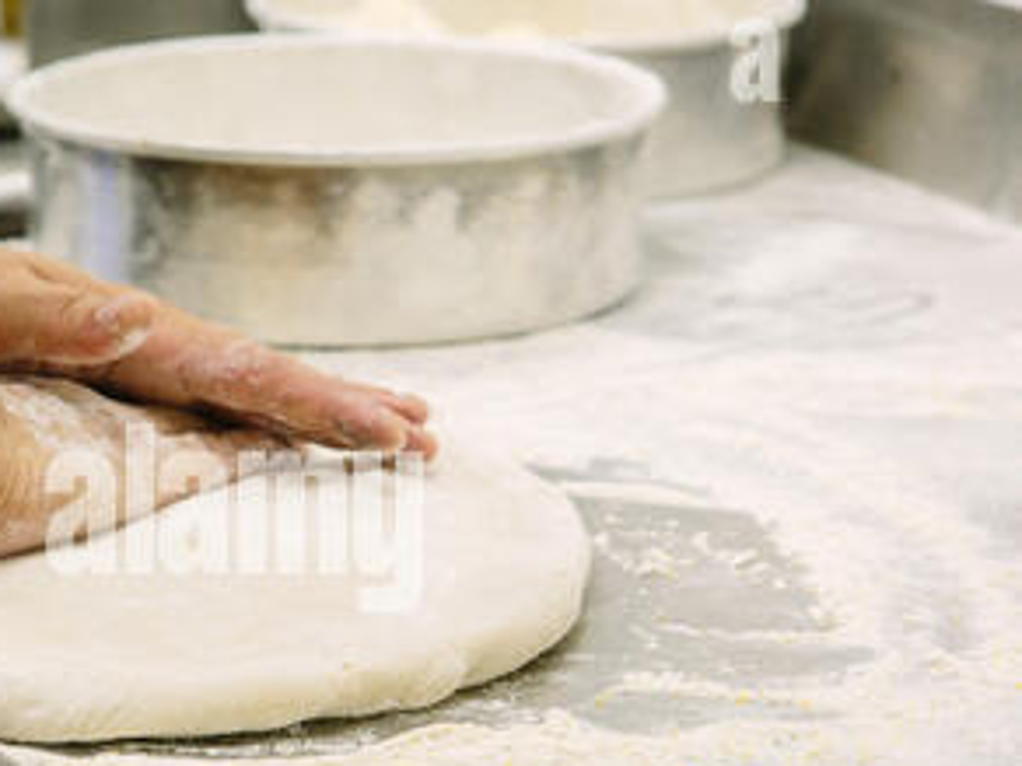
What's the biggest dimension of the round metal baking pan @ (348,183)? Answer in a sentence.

Based on the photo, the length of the round metal baking pan @ (348,183) is estimated at 24.4 centimetres.

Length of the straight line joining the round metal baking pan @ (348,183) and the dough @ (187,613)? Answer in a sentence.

The dough @ (187,613) lies at a distance from the round metal baking pan @ (348,183) of about 30.5 centimetres.

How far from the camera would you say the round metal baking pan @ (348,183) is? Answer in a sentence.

Along the camera's viewing axis, the round metal baking pan @ (348,183) is 101.3 centimetres out.

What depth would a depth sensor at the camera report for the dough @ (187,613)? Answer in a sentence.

Looking through the camera, the dough @ (187,613) is about 76.2 centimetres away.

